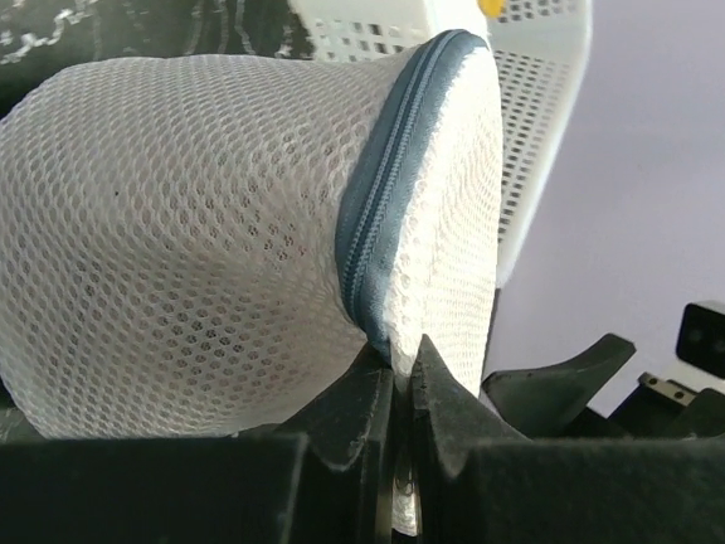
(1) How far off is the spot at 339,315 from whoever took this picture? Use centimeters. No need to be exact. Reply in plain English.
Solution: The distance from the camera to the spot at 339,315 is 12 centimeters.
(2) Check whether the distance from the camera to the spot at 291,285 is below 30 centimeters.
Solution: Yep
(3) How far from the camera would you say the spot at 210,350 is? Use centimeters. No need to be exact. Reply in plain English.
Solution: The spot at 210,350 sits 14 centimeters from the camera.
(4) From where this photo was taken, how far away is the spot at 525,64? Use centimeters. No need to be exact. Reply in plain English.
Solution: From where the picture was taken, the spot at 525,64 is about 54 centimeters away.
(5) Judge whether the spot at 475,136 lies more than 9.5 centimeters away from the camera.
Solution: Yep
